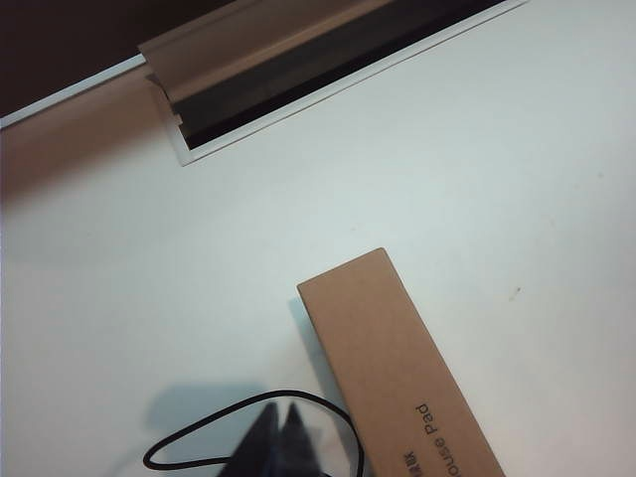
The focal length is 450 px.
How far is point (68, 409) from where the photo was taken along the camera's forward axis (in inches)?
14.21

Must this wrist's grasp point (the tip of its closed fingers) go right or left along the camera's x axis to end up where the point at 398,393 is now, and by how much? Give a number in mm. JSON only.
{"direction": "right", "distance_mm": 53}

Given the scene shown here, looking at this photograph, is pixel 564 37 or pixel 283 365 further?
pixel 564 37

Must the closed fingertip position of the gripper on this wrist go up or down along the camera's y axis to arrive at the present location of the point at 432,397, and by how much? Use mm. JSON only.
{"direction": "down", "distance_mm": 55}

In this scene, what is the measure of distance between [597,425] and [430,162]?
0.789ft

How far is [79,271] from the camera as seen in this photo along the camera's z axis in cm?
41.3

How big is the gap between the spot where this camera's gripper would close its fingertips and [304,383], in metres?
0.260

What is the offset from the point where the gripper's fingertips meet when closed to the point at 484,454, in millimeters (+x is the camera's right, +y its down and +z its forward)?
(97, 81, 157)

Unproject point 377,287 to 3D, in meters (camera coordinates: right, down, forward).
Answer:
(0.034, 0.032, 0.300)

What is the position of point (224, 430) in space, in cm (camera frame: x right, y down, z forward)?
(-7.6, 14.3, 33.8)

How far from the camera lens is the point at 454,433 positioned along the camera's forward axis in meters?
0.258

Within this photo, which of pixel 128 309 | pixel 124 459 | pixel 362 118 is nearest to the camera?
pixel 124 459

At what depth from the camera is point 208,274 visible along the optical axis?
0.394m

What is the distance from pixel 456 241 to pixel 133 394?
0.288 m

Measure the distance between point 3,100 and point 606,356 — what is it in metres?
0.609

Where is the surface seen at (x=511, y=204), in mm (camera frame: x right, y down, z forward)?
(157, -30, 385)

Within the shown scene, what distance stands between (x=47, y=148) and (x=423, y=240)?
40.4 centimetres

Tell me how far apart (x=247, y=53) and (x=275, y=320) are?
0.306 meters

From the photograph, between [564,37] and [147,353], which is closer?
[147,353]

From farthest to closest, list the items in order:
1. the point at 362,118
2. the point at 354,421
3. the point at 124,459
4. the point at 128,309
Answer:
the point at 362,118, the point at 128,309, the point at 124,459, the point at 354,421

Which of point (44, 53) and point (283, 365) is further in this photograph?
point (44, 53)

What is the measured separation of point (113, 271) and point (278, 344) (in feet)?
0.557

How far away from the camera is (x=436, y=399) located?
267 millimetres

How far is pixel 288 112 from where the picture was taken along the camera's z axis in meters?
0.458

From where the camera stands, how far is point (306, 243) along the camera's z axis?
394 mm

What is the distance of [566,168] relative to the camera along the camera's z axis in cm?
39.2

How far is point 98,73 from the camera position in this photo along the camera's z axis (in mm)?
514
